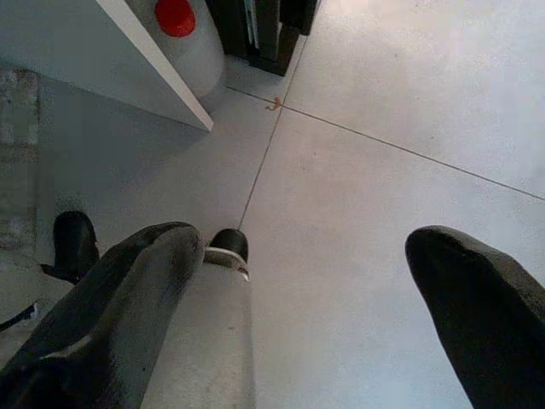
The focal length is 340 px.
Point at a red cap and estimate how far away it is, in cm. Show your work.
Position in the image: (174, 14)
Opposite edges: (157, 18), (195, 18)
Size in pixels = 195 − 157 = 38 px
Physical size ≈ 3.9 cm
Distance = focal length × physical size / size in pixels = 340 × 3.9 / 38 = 34.9 cm
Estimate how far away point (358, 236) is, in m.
0.618
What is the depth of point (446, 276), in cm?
8.5
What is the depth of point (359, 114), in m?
0.612
